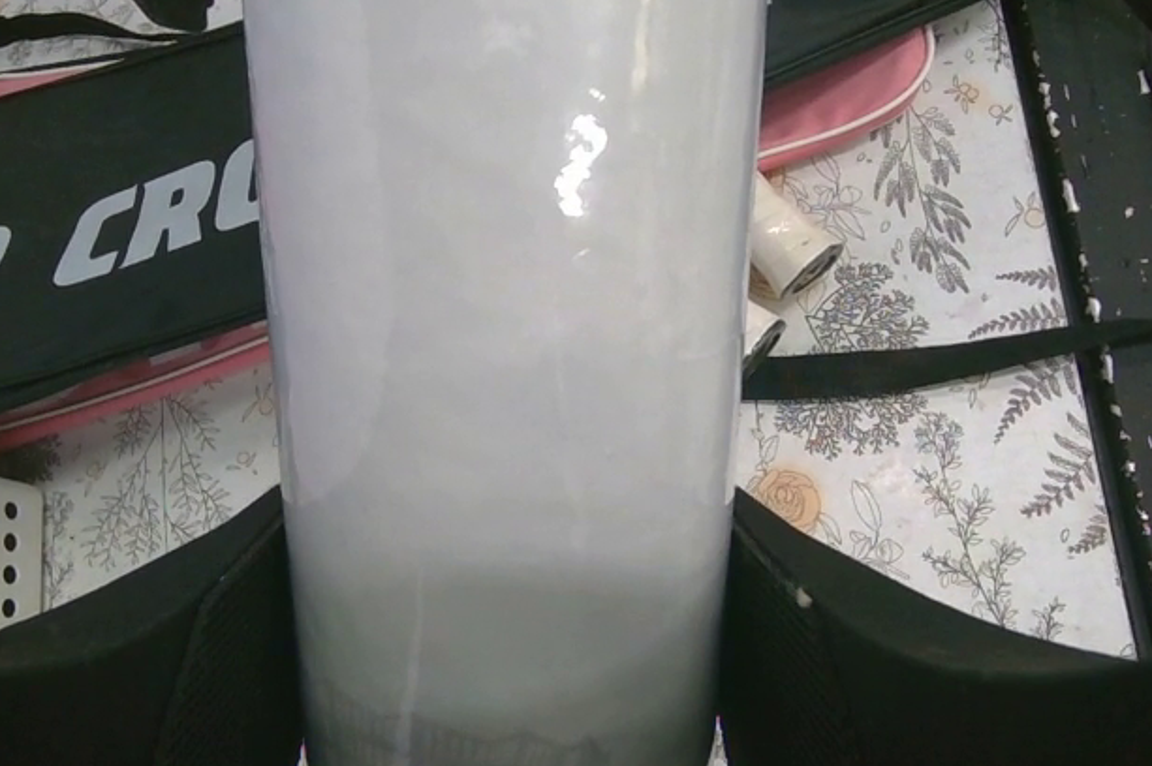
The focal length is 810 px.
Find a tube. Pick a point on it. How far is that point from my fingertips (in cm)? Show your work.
Where the fingertips would meet: pixel (516, 480), depth ≈ 14.9 cm
Tube: pixel (504, 68), depth ≈ 7.6 cm
Ahead = object depth - fingertip depth = 7.6 - 14.9 = -7.3 cm
Right of the fingertips ≈ 0.0 cm
Down from the fingertips ≈ -4.8 cm
Total distance = √(ahead² + right² + down²) = √((-7.3)² + 0.0² + (-4.8)²) = 8.7 cm
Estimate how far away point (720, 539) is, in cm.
10.3
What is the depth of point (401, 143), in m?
0.078
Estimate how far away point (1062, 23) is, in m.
0.348
